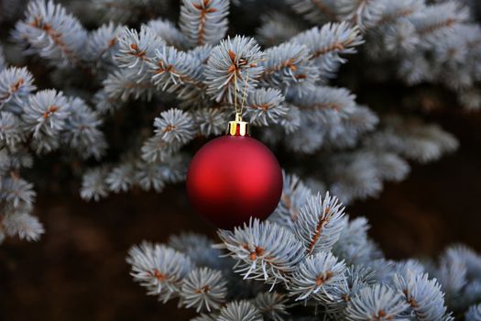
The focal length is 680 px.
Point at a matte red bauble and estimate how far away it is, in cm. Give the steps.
Pixel: (234, 179)
Edges: (218, 226), (245, 123)
Apparent size = √((245 - 218)² + (226 - 123)²) = 106 px
Real size ≈ 6.7 cm
Depth = focal length × real size / apparent size = 680 × 6.7 / 106 = 43.0 cm
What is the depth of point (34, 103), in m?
0.47
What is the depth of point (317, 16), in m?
0.55
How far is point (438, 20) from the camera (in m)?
0.55
